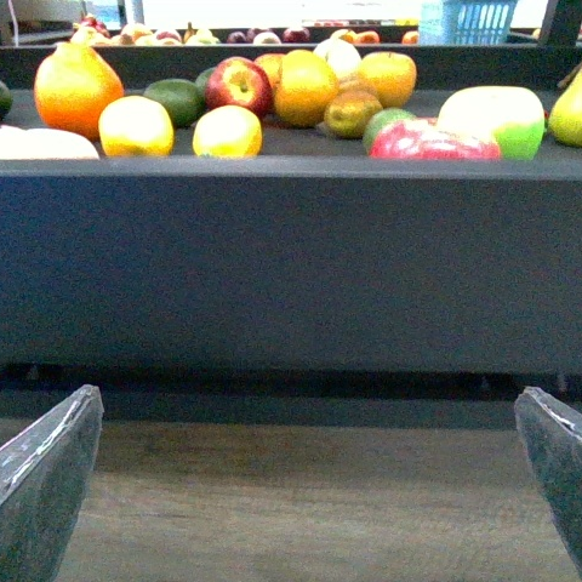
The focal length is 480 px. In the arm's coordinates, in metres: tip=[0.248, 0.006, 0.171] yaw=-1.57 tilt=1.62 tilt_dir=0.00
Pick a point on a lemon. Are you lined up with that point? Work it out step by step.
Lemon: at (135, 124)
Going straight down, the gripper lands at: (302, 469)
Error right in the image ≈ -0.134 m
Error up in the image ≈ 0.407 m
Image right, in the arm's axes = (cos(yaw), sin(yaw)) = (cos(-1.57), sin(-1.57)) = (0.001, -1.000)
Image up, in the arm's axes = (-sin(yaw), cos(yaw)) = (1.000, 0.001)
Move = error right * image right + error up * image up = -0.134 * (0.001, -1.000) + 0.407 * (1.000, 0.001) = (0.407, 0.134) m
Target = tip + move = (0.248, 0.006) + (0.407, 0.134) = (0.655, 0.140) m
Distance to move = sqrt(0.407^2 + 0.134^2) = 0.428 m
Lined up (within 0.02 m)? 0.428 >= 0.02, so no
